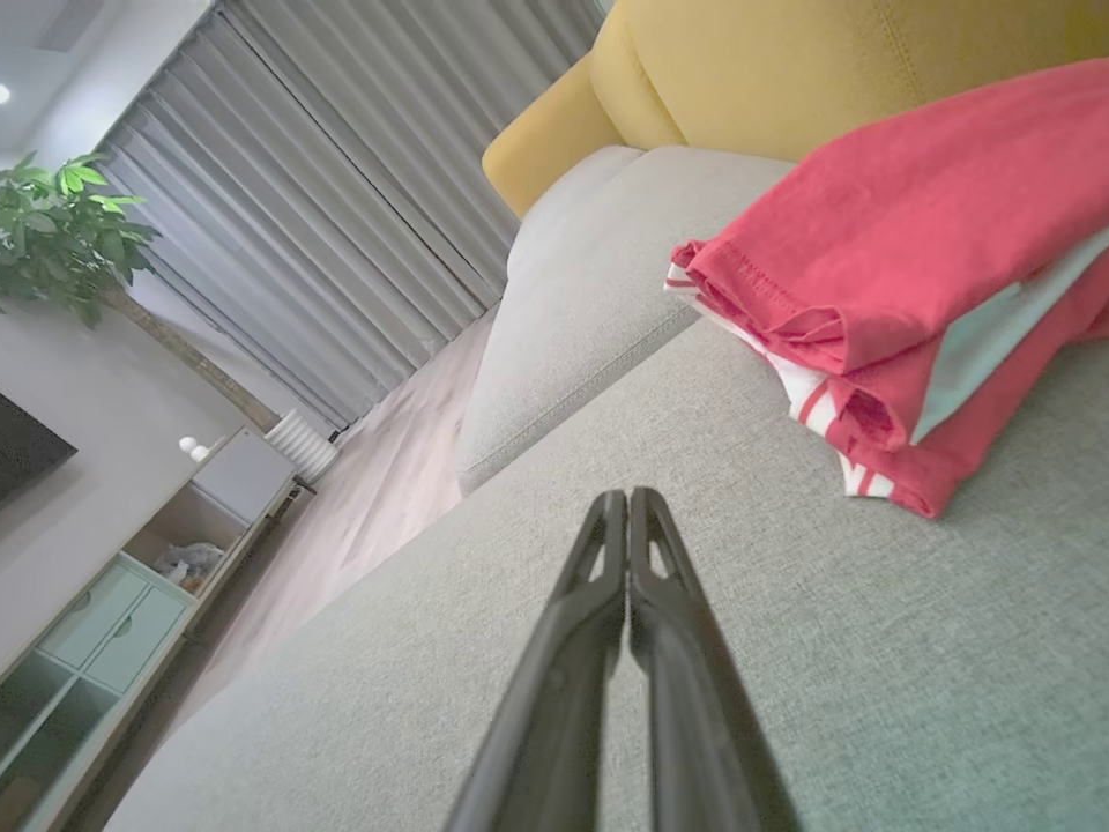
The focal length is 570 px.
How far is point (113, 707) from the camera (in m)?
1.751
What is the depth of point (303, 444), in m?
3.201
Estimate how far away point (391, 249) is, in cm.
346.4
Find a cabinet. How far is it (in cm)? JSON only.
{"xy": [112, 601], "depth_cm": 189.1}
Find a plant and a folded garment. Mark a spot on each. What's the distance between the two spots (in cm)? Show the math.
Plant: pixel (57, 230), depth ≈ 242.6 cm
Folded garment: pixel (981, 254), depth ≈ 15.8 cm
Gap across the image ≈ 280.2 cm
Depth gap = 242.6 - 15.8 = 226.8 cm
Distance = √(gap across the image² + depth gap²) = √(280.2² + 226.8²) = 360.5 cm
